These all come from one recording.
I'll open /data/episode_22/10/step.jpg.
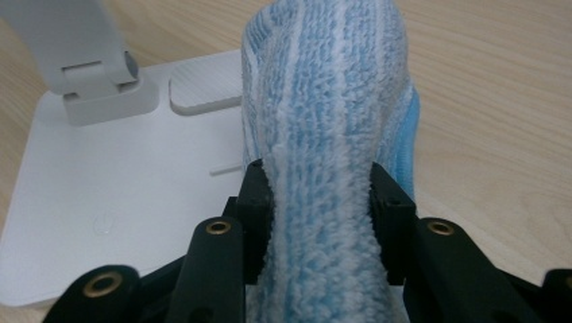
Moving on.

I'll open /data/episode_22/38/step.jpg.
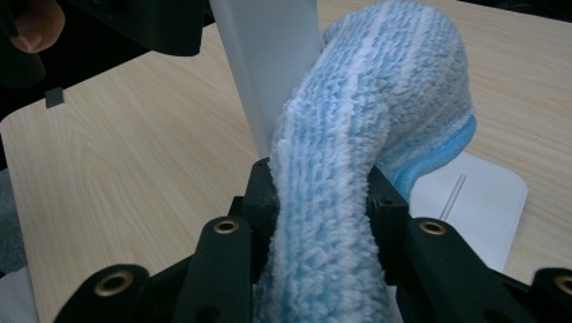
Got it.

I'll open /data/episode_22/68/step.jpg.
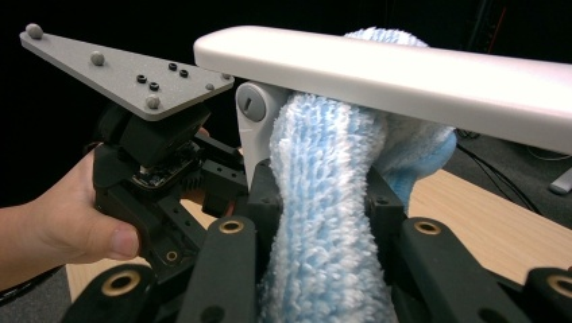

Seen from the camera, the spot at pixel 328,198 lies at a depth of 2.9 inches.
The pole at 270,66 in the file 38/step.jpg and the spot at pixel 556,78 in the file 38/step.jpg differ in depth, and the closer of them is the pole at 270,66 in the file 38/step.jpg.
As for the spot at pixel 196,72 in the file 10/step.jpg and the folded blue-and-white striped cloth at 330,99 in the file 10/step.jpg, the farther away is the spot at pixel 196,72 in the file 10/step.jpg.
